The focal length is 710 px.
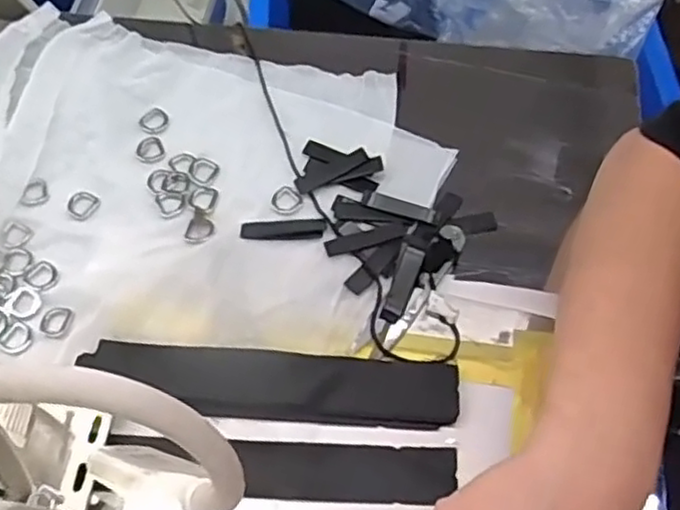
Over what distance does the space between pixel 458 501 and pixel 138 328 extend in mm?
212

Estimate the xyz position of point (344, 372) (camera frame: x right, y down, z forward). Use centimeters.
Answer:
(0.3, 6.6, 39.7)

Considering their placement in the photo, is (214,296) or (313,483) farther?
(214,296)

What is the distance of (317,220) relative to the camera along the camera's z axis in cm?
45.0

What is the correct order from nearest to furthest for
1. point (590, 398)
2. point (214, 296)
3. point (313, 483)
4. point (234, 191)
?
1. point (590, 398)
2. point (313, 483)
3. point (214, 296)
4. point (234, 191)

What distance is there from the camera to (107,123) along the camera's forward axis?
1.569 feet

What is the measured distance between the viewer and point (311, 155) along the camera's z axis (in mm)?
471

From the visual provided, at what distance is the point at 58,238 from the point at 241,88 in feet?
0.530

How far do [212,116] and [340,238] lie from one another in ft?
0.443

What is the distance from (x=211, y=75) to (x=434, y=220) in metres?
0.195

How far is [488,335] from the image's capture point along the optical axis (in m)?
0.410

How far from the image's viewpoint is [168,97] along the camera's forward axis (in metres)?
0.497

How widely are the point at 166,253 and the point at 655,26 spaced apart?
442 mm

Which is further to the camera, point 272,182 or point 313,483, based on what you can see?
point 272,182

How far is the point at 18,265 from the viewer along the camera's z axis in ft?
1.449

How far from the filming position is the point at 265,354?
0.398m

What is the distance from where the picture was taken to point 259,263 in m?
0.428

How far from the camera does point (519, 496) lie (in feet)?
0.920

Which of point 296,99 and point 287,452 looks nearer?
point 287,452

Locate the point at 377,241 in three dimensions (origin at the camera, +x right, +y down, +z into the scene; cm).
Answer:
(2.3, -0.8, 43.8)

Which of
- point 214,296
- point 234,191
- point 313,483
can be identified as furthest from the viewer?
point 234,191

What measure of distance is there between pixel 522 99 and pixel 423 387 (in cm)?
22.2

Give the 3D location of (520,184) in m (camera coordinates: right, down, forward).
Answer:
(0.117, -0.046, 0.459)
